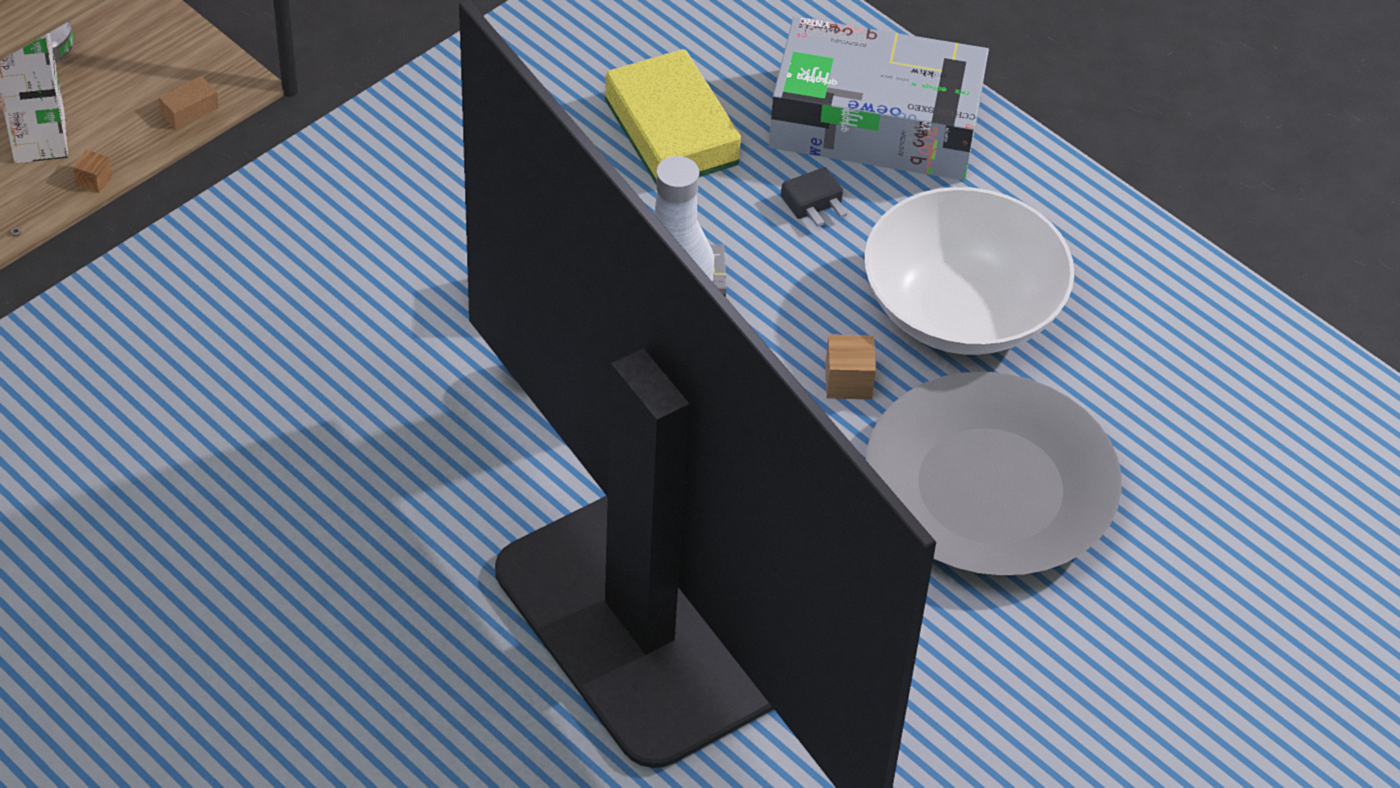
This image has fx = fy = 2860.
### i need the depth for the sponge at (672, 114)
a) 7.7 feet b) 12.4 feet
a

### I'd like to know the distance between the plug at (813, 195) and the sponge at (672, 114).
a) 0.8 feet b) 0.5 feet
b

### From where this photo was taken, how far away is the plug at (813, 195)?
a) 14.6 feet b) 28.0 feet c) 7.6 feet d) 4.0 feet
c

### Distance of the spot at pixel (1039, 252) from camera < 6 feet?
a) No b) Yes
a

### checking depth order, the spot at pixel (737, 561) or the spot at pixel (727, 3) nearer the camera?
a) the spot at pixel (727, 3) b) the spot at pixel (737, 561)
b

